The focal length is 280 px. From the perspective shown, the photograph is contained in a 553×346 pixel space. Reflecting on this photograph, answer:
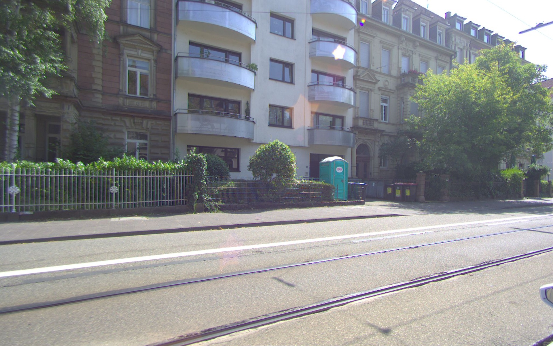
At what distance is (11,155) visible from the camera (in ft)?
32.9

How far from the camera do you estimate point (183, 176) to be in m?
10.6

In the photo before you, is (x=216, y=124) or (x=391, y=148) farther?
(x=391, y=148)

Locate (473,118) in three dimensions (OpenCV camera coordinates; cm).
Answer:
(1273, -356, 1856)

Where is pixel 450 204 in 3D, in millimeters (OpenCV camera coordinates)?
(9505, 1563, 15714)

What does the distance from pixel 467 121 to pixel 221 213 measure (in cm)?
1712

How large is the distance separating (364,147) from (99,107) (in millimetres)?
18501

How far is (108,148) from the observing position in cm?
1408

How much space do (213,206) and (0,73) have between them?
771 centimetres

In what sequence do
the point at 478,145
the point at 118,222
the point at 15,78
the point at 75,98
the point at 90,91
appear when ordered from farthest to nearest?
the point at 478,145 → the point at 90,91 → the point at 75,98 → the point at 15,78 → the point at 118,222

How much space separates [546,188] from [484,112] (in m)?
13.9

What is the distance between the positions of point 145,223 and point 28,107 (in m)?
8.19

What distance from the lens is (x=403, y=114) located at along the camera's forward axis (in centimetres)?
2382

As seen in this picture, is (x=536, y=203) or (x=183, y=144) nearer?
(x=183, y=144)

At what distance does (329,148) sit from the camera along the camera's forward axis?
21.0m

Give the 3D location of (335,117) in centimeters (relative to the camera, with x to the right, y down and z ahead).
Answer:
(439, -421, 2164)

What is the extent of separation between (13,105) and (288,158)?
10.2 metres

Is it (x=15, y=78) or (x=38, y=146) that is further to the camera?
(x=38, y=146)

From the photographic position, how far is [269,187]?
42.1ft

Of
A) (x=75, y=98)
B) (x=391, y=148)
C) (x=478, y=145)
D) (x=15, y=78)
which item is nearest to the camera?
(x=15, y=78)

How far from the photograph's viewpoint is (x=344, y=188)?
48.9 feet

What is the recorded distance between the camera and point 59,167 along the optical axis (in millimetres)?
9129

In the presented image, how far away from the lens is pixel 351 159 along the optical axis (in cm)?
2181
